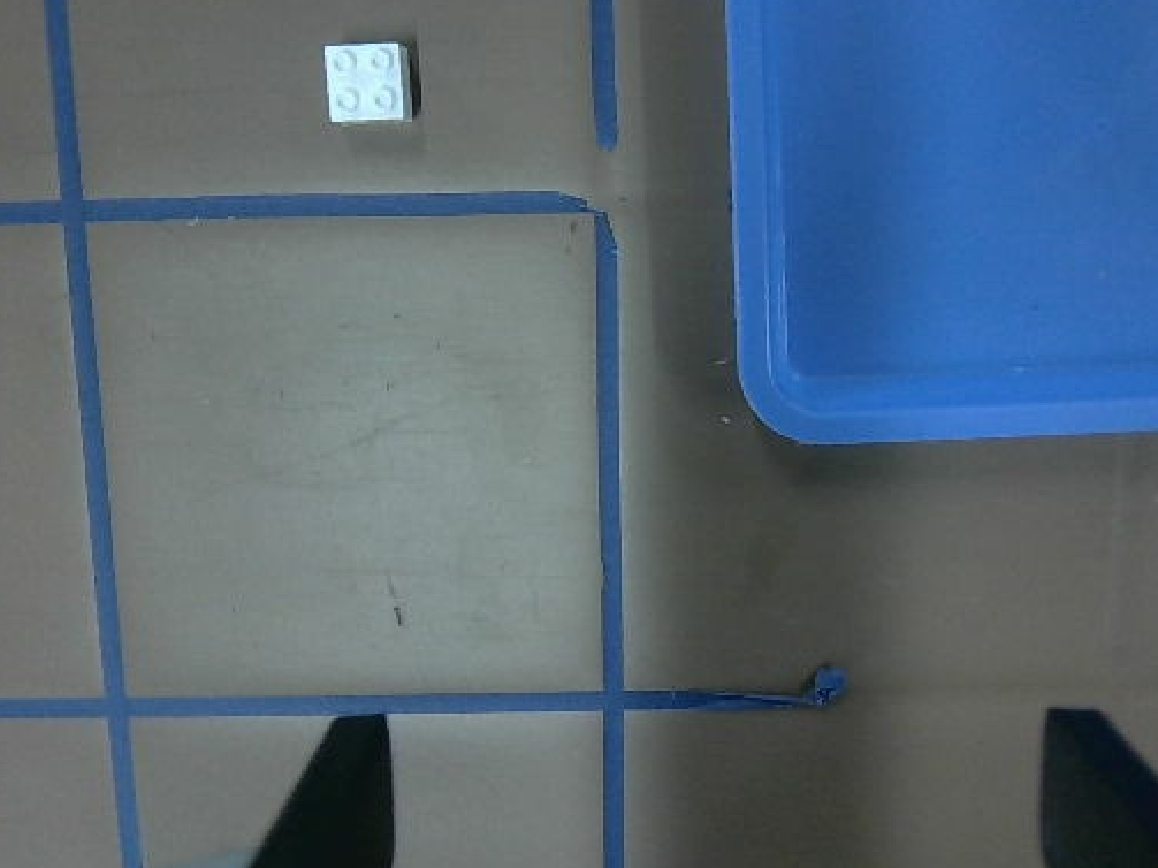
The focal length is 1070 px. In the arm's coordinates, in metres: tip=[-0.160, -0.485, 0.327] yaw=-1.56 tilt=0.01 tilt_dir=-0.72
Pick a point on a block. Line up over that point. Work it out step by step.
Block: pixel (369, 88)
Where the gripper would land: (666, 387)
Offset right in the image: about -0.127 m
Offset up in the image: about 0.136 m
Image right, in the arm's axes = (cos(yaw), sin(yaw)) = (cos(-1.56), sin(-1.56)) = (0.011, -1.000)
Image up, in the arm's axes = (-sin(yaw), cos(yaw)) = (1.000, 0.011)
Move = offset right * image right + offset up * image up = -0.127 * (0.011, -1.000) + 0.136 * (1.000, 0.011) = (0.135, 0.128) m
New position = tip + move = (-0.160, -0.485) + (0.135, 0.128) = (-0.025, -0.357) m
Length of the move = sqrt(0.135^2 + 0.128^2) = 0.186 m
Lined up to begin with (within 0.02 m)? 0.186 >= 0.02, so no
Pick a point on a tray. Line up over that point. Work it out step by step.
Tray: pixel (1050, 31)
Where the gripper would land: (666, 387)
Offset right in the image: about 0.172 m
Offset up in the image: about 0.156 m
Image right, in the arm's axes = (cos(yaw), sin(yaw)) = (cos(-1.56), sin(-1.56)) = (0.011, -1.000)
Image up, in the arm's axes = (-sin(yaw), cos(yaw)) = (1.000, 0.011)
Move = offset right * image right + offset up * image up = 0.172 * (0.011, -1.000) + 0.156 * (1.000, 0.011) = (0.158, -0.170) m
New position = tip + move = (-0.160, -0.485) + (0.158, -0.170) = (-0.002, -0.655) m
Length of the move = sqrt(0.158^2 + (-0.170)^2) = 0.232 m
Lined up to begin with (within 0.02 m)? 0.232 >= 0.02, so no
